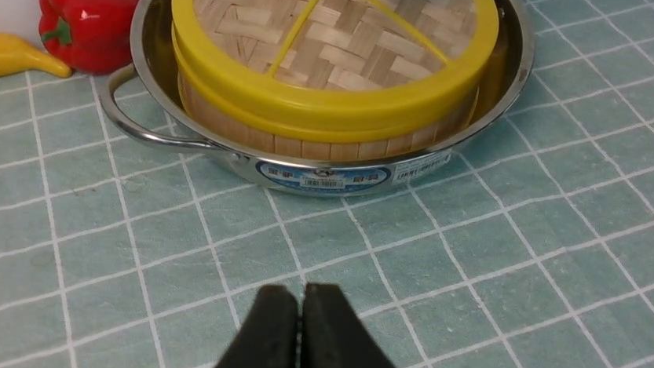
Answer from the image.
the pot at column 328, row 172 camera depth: 41 cm
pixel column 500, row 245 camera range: 46 cm
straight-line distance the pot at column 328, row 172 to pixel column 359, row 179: 2 cm
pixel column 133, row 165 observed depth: 49 cm
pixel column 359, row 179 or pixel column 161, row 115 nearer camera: pixel column 359, row 179
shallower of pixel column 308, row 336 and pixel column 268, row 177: pixel column 308, row 336
